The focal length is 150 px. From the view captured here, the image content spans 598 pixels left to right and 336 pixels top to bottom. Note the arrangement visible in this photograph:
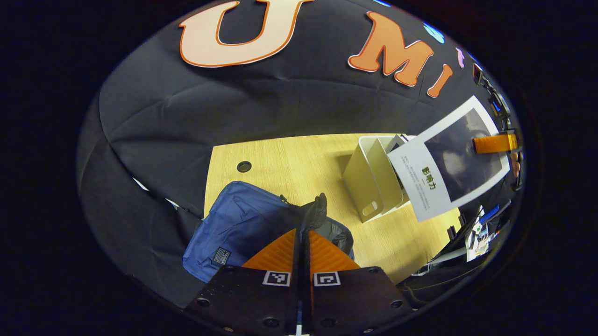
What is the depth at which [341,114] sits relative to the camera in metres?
0.558

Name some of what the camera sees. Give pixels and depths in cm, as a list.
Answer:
- wooden table (290, 158): 60.1 cm
- white bookshelf (373, 179): 36.8 cm
- blue schoolbag (233, 229): 30.5 cm

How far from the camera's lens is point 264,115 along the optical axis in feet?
1.623

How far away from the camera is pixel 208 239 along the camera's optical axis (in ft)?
0.874

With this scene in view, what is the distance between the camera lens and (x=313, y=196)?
0.500 metres

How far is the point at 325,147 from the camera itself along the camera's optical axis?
654 mm

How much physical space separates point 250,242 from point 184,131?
1.638 feet

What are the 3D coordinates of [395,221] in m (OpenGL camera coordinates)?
(0.354, -0.201, -0.443)

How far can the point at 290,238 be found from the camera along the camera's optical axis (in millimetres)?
118

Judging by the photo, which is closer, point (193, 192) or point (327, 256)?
point (327, 256)

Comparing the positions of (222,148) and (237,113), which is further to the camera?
(222,148)

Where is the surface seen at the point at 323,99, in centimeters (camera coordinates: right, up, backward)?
(8.6, 29.7, -46.6)

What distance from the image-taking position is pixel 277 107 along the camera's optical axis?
471 mm

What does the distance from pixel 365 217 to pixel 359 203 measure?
55 millimetres

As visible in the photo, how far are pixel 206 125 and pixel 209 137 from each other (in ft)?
0.262

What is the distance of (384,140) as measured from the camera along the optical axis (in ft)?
1.472

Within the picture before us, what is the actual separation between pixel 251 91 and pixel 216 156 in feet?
1.182

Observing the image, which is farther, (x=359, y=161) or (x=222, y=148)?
(x=222, y=148)
